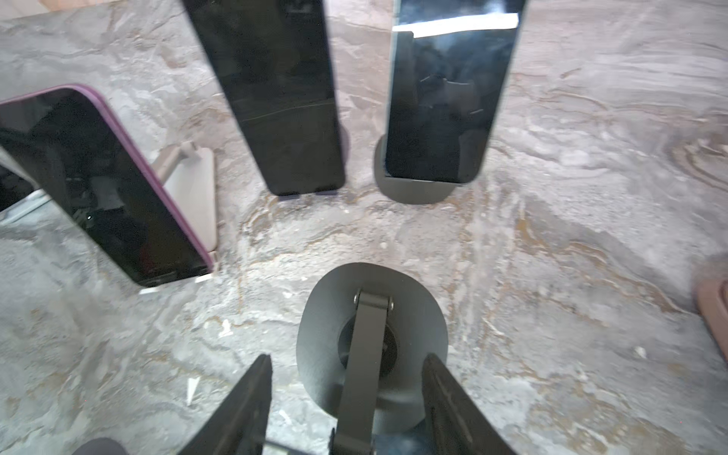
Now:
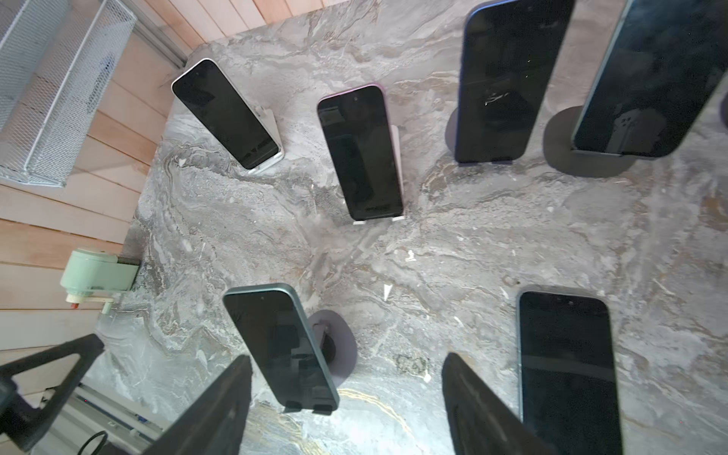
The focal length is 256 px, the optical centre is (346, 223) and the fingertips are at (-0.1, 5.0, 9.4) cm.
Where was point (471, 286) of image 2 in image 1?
[300, 362]
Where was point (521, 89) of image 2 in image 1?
[311, 105]
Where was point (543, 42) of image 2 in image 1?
[303, 34]
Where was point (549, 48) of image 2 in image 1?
[316, 47]
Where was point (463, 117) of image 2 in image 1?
[251, 141]
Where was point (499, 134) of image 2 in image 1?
[307, 160]
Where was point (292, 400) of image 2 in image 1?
out of view
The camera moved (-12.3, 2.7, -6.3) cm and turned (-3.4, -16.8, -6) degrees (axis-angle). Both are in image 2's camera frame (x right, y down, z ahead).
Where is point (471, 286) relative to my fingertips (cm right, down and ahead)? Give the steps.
Same point in image 1: (300, 362)
Lens distortion: small
With the camera's turn undone = (300, 362) rotated by (3.4, 16.8, 6) degrees = (363, 339)
Parallax in x = 363 − 471 = -108 px
Pixels from centre = 363 − 346 = 17 px
Depth = (focal length × move right − pixels from centre × move ahead) / parallax = (256 × (-12.3) − 17 × (-6.3)) / (-108) = (-3148.8 − (-107.1)) / (-108) = -3041.7 / (-108) = 28.2 cm
Right of the camera ≈ 13.8 cm
Down from the camera ≈ 6.6 cm
From the fingertips = (right, down, depth) − fingertips = (13.8, 6.6, 28.2) − (-0.1, 5.0, 9.4) = (13.9, 1.6, 18.8) cm
Between the fingers? no
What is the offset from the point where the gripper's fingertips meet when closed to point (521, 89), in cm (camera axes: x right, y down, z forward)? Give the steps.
Same point in image 1: (311, 105)
Lens distortion: small
With the camera's turn undone = (311, 105) rotated by (3.4, 16.8, 6) degrees = (401, 85)
Parallax in x = 401 − 521 = -120 px
Pixels from centre = 401 − 346 = 55 px
Depth = (focal length × move right − pixels from centre × move ahead) / parallax = (256 × (-12.3) − 55 × (-6.3)) / (-120) = (-3148.8 − (-346.5)) / (-120) = -2802.3 / (-120) = 23.4 cm
Right of the camera ≈ 16.3 cm
Down from the camera ≈ -11.5 cm
From the fingertips = (right, down, depth) − fingertips = (16.3, -11.5, 23.4) − (-0.1, 5.0, 9.4) = (16.4, -16.5, 14.0) cm
Between the fingers? no
